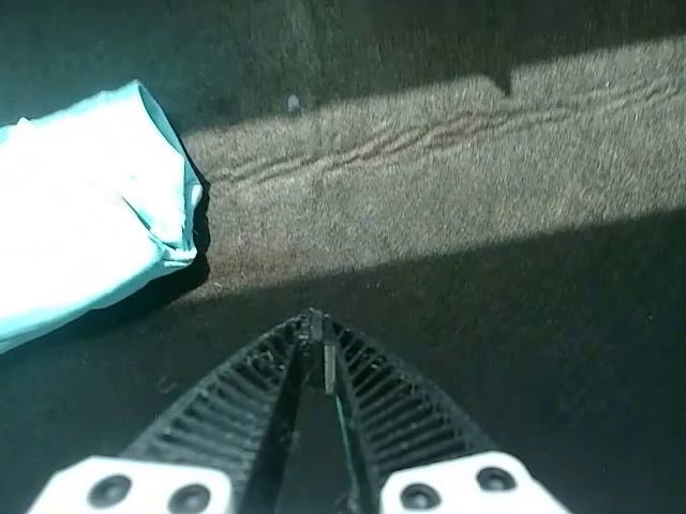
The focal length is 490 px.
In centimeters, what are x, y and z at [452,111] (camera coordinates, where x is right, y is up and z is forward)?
(7.1, 8.5, 30.0)

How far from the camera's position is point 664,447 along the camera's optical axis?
30.2 cm

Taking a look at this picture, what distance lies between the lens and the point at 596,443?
11.85 inches

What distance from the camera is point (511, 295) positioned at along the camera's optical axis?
0.301 meters

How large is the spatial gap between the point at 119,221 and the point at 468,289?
0.207 m

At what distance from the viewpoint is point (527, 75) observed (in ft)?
0.992

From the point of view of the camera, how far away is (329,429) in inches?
11.56

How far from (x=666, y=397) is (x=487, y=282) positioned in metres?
0.134

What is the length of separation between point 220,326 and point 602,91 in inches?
10.88

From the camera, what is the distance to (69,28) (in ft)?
0.950

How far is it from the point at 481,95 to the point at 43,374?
311mm

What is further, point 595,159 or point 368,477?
point 595,159

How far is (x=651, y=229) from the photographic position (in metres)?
0.304

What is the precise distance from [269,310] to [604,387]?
21.1 centimetres

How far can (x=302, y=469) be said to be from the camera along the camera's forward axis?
0.293 metres

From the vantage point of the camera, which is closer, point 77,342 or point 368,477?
point 368,477

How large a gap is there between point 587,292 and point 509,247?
0.184 ft

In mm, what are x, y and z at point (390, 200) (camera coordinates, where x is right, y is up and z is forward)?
(33, 30, 299)

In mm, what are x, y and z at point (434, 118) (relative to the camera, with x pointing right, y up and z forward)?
(60, 81, 300)

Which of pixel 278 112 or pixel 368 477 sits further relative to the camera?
pixel 278 112

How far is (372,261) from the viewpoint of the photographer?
0.298 meters
